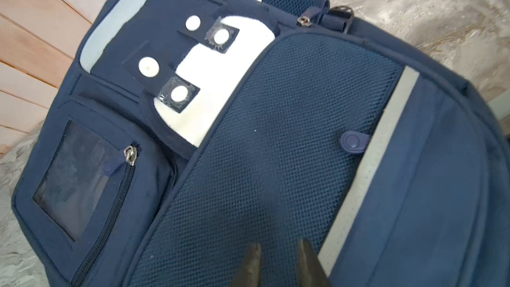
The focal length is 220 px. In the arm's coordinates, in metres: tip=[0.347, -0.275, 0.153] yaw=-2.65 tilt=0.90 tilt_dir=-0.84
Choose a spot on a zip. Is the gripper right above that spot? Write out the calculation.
Zip: at (131, 150)
Spot straight below the gripper: (293, 246)
Error right in the image ≈ -0.125 m
Error up in the image ≈ 0.061 m
Image right, in the arm's axes = (cos(yaw), sin(yaw)) = (cos(-2.65), sin(-2.65)) = (-0.882, -0.472)
Image up, in the arm's axes = (-sin(yaw), cos(yaw)) = (0.472, -0.882)
Move = error right * image right + error up * image up = -0.125 * (-0.882, -0.472) + 0.061 * (0.472, -0.882) = (0.139, 0.005) m
Goal = tip + move = (0.347, -0.275) + (0.139, 0.005) = (0.486, -0.270) m
Distance to move = sqrt(0.139^2 + 0.005^2) = 0.139 m
Lined up (within 0.02 m)? 0.139 >= 0.02, so no
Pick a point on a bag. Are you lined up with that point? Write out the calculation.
Bag: at (244, 119)
Spot straight below the gripper: (293, 246)
Error right in the image ≈ -0.031 m
Error up in the image ≈ 0.074 m
Image right, in the arm's axes = (cos(yaw), sin(yaw)) = (cos(-2.65), sin(-2.65)) = (-0.882, -0.472)
Image up, in the arm's axes = (-sin(yaw), cos(yaw)) = (0.472, -0.882)
Move = error right * image right + error up * image up = -0.031 * (-0.882, -0.472) + 0.074 * (0.472, -0.882) = (0.062, -0.051) m
Goal = tip + move = (0.347, -0.275) + (0.062, -0.051) = (0.409, -0.326) m
Distance to move = sqrt(0.062^2 + (-0.051)^2) = 0.080 m
Lined up (within 0.02 m)? 0.080 >= 0.02, so no
